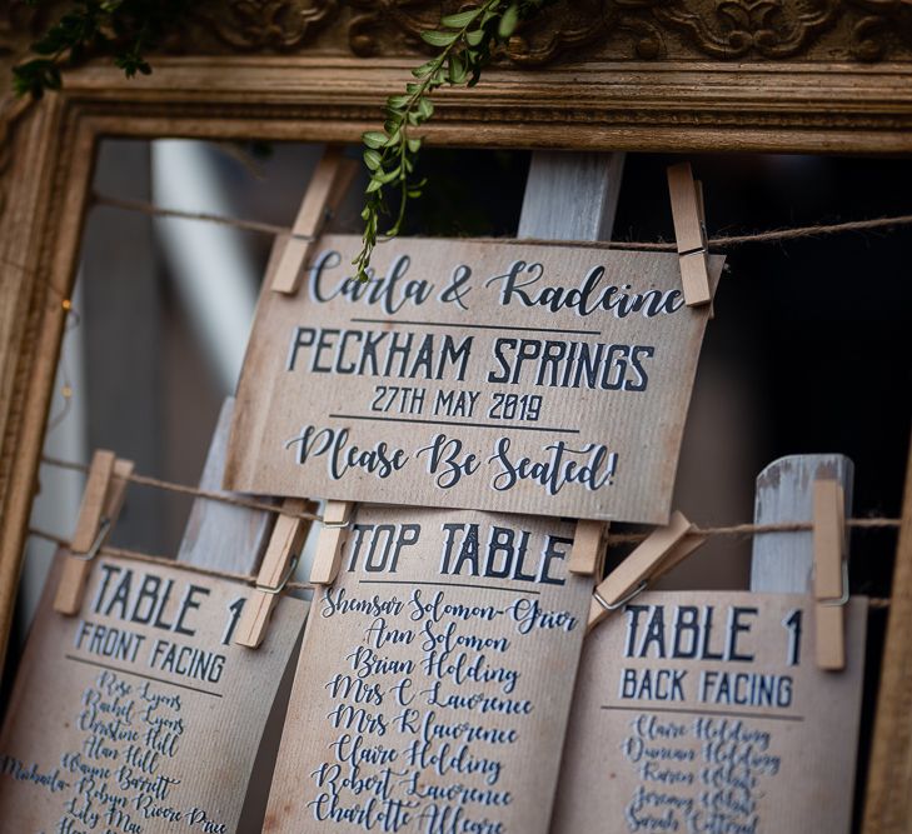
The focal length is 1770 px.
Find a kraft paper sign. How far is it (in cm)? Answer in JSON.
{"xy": [473, 379], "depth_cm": 72.3}
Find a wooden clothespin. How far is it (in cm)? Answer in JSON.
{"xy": [831, 574], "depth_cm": 66.7}
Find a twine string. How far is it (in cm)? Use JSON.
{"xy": [248, 582], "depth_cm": 74.6}
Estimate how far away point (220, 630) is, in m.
0.74
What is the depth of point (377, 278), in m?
0.75
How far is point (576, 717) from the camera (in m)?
0.69
